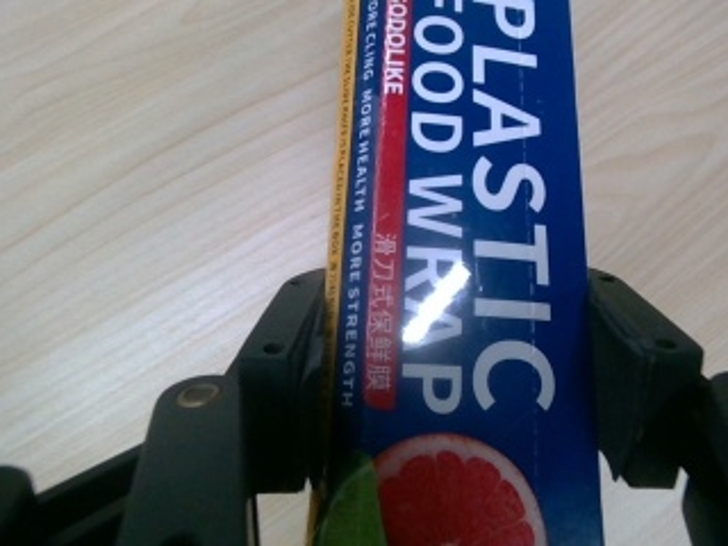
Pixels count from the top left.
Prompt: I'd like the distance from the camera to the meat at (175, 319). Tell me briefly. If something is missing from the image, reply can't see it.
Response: can't see it

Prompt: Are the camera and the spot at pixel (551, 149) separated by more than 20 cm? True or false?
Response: False.

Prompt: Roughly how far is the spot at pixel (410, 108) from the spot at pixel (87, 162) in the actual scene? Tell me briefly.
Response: roughly 18.6 cm

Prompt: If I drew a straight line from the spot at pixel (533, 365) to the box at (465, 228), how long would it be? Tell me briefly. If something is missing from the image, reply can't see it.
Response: 2.7 cm or so.

